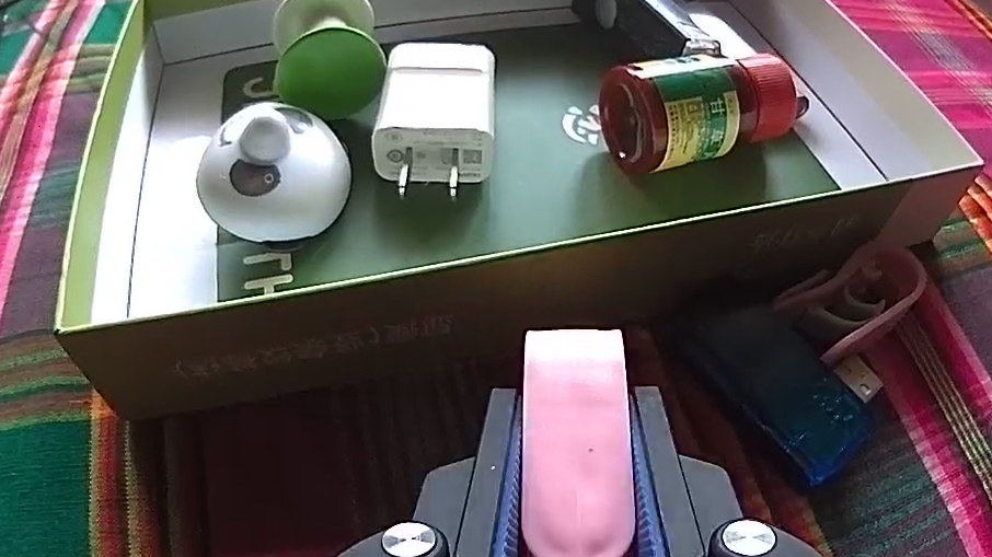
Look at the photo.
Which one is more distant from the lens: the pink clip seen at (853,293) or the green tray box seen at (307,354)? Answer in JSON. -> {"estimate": "pink clip"}
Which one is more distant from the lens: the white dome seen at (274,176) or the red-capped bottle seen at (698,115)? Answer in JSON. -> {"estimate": "red-capped bottle"}
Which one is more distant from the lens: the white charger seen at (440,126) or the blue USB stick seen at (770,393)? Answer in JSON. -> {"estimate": "white charger"}
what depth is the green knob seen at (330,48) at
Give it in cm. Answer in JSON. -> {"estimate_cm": 17.8}
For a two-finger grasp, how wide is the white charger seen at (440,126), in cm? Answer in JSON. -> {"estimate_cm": 3.2}
